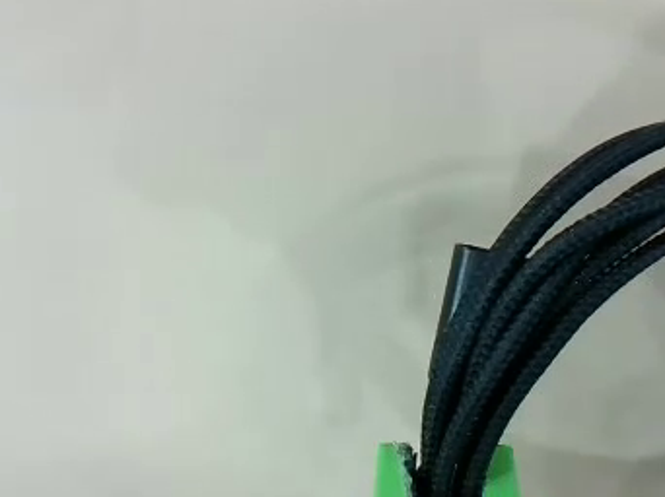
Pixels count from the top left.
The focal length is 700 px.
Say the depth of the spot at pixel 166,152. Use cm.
19.4

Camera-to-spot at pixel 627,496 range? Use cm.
19.0

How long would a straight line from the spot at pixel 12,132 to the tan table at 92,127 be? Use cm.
3.0

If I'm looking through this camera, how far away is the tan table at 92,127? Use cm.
19.7

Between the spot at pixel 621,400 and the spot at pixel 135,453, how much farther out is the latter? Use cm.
3.5

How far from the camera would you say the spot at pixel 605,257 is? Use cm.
12.4

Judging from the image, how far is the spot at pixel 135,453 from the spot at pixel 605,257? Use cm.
16.4

